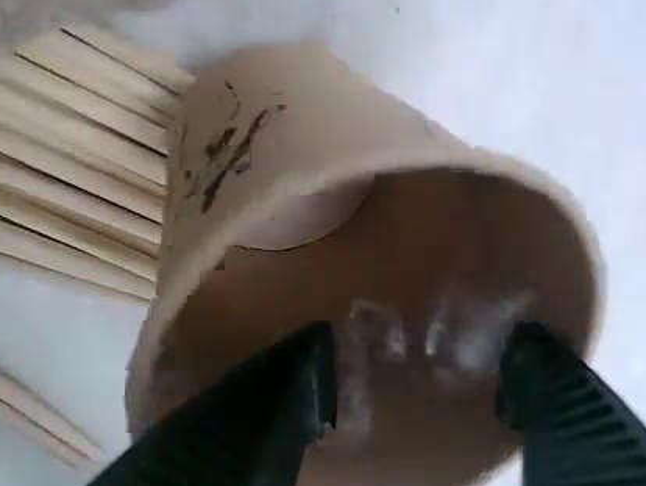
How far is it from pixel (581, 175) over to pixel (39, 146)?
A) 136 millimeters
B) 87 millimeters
A) 136 millimeters
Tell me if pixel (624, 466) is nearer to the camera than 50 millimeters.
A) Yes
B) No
B) No
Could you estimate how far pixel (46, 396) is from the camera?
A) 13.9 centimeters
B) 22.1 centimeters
B) 22.1 centimeters
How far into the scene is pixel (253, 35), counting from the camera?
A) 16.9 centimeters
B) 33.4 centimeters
A) 16.9 centimeters
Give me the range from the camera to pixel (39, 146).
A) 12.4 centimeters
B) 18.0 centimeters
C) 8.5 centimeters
B) 18.0 centimeters
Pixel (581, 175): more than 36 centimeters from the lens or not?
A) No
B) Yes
A) No
